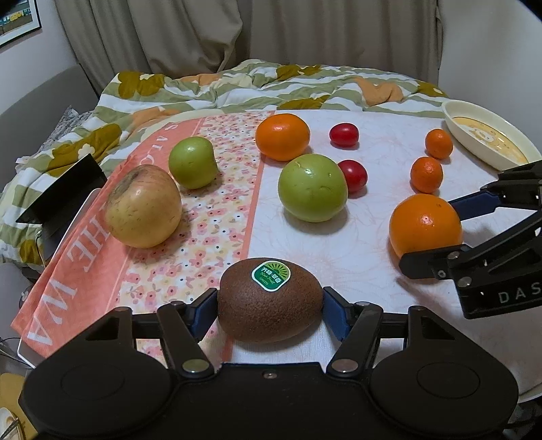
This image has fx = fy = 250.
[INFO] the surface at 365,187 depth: 229 millimetres
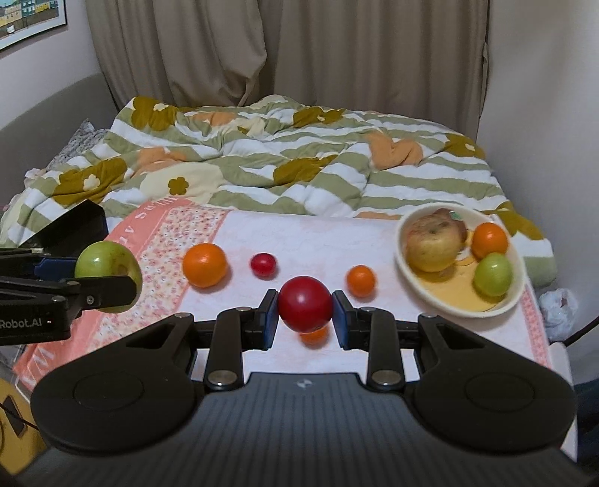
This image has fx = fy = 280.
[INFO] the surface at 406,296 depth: 316 millimetres
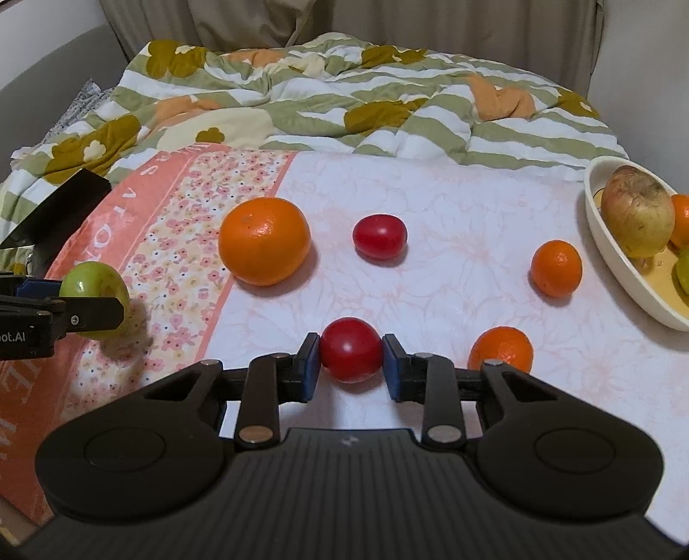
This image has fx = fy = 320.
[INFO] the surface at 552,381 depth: 152 millimetres
